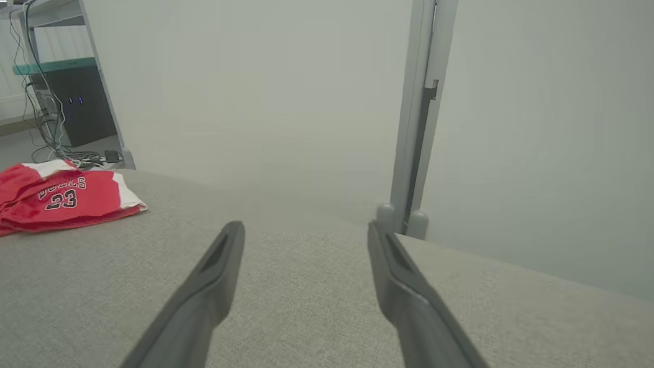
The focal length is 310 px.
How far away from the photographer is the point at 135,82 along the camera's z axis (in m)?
0.917

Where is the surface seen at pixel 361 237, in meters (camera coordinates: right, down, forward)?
(0.039, 0.064, 0.369)

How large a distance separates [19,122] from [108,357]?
9.936ft

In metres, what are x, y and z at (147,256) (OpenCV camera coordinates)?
(-0.192, 0.077, 0.302)

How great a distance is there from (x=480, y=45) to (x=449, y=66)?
2.09 inches

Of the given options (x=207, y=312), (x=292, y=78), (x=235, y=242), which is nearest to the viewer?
(x=207, y=312)

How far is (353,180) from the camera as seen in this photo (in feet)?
2.405

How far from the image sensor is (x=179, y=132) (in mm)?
924

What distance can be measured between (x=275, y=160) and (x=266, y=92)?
0.172m

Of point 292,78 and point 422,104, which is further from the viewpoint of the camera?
point 292,78

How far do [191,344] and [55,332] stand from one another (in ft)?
0.841

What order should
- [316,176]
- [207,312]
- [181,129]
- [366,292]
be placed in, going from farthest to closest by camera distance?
[181,129], [316,176], [366,292], [207,312]

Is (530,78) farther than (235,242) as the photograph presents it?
Yes

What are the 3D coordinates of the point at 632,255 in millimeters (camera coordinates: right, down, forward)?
(522, 123, 540)

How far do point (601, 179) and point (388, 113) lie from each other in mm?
370

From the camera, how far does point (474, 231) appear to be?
0.652 metres

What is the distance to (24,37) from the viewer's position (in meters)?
1.434

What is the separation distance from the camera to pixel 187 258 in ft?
0.987

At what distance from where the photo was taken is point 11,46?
2.097 meters

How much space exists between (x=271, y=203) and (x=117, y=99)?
0.892 m

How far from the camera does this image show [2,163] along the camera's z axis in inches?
76.09

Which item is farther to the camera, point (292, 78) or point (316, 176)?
point (316, 176)

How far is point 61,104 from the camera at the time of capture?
1649mm
